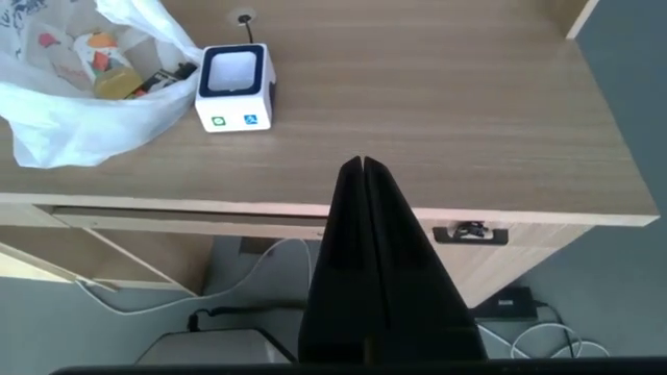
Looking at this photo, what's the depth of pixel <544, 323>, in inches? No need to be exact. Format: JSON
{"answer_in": 40}
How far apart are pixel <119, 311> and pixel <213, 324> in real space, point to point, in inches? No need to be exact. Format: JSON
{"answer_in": 12}
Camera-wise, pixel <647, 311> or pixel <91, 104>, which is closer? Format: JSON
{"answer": "pixel <91, 104>"}
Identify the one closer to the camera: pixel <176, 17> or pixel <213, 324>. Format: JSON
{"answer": "pixel <176, 17>"}
